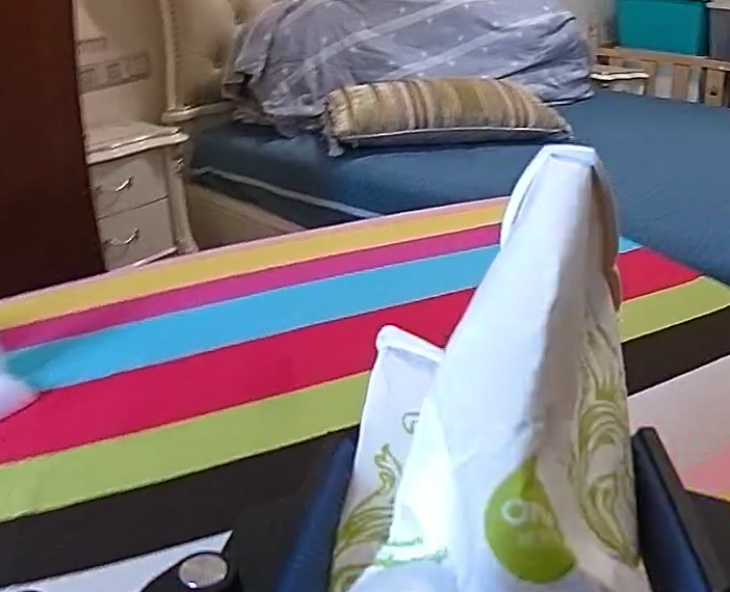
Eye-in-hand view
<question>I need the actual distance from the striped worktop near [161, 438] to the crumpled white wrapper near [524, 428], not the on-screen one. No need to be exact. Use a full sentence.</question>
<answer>The crumpled white wrapper near [524, 428] lies at a distance from the striped worktop near [161, 438] of about 26 cm.</answer>
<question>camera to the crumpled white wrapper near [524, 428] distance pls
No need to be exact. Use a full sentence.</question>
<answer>The depth of the crumpled white wrapper near [524, 428] is 8 cm.</answer>
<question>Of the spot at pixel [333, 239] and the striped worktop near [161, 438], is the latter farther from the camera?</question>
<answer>no</answer>
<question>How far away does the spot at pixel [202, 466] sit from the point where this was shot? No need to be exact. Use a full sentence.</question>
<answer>In camera coordinates, the spot at pixel [202, 466] has a depth of 28 cm.</answer>
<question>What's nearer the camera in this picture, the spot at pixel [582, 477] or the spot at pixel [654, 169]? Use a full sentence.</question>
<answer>In the comparison between the spot at pixel [582, 477] and the spot at pixel [654, 169], the closer to the camera is the spot at pixel [582, 477].</answer>
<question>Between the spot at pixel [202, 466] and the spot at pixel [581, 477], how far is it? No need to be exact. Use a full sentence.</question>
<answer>The spot at pixel [581, 477] and the spot at pixel [202, 466] sit about 23 cm from each other.</answer>
